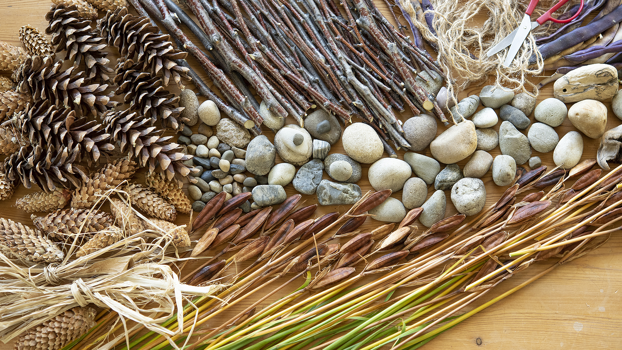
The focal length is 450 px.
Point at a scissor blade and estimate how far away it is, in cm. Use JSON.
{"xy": [517, 41], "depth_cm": 52.1}
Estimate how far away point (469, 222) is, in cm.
51.5
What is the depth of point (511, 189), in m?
0.505
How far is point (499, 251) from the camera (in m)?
0.484
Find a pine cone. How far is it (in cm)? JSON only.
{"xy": [61, 86], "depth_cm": 46.6}
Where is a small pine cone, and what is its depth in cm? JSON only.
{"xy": [19, 239], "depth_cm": 45.5}
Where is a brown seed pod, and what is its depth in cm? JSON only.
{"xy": [529, 211], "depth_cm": 49.3}
